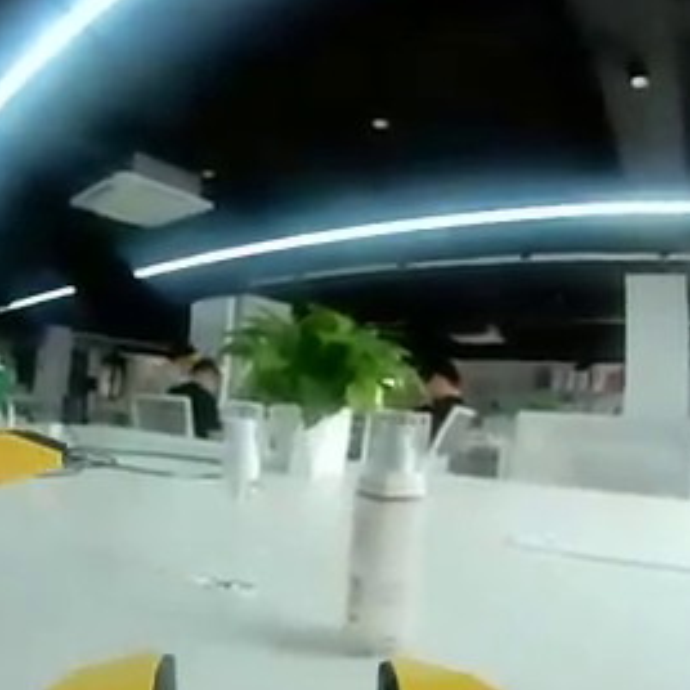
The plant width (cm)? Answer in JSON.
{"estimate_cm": 19.6}
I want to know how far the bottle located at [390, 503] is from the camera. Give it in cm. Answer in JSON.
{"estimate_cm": 25.0}
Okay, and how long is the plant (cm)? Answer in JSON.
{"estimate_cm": 28.1}
